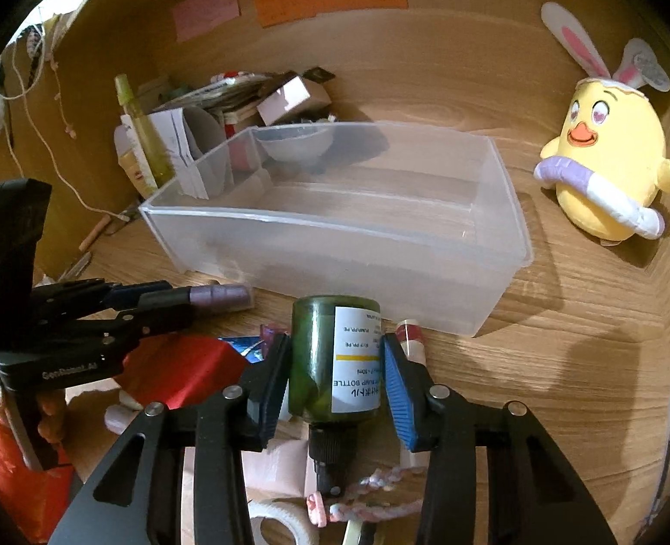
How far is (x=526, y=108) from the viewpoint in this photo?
22.2 cm

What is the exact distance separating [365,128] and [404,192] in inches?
3.01

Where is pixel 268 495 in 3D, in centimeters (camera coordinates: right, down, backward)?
(-3.4, 11.2, -9.7)

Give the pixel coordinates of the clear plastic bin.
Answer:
[338,265]

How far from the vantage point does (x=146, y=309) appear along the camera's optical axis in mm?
133

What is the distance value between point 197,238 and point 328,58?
0.293 meters

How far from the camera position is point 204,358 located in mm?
115

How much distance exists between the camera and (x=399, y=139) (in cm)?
21.8

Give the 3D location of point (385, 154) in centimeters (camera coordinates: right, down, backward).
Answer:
(4.8, -11.3, -23.5)

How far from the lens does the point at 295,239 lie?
135mm

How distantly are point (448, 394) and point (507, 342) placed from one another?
0.327ft

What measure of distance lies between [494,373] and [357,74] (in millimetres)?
358

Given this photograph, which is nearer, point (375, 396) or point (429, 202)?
point (375, 396)

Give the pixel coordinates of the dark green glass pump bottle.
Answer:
(333, 361)

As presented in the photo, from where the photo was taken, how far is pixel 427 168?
0.229 metres

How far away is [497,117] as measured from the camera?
0.251m

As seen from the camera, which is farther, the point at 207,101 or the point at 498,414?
the point at 207,101

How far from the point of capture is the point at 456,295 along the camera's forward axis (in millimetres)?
124
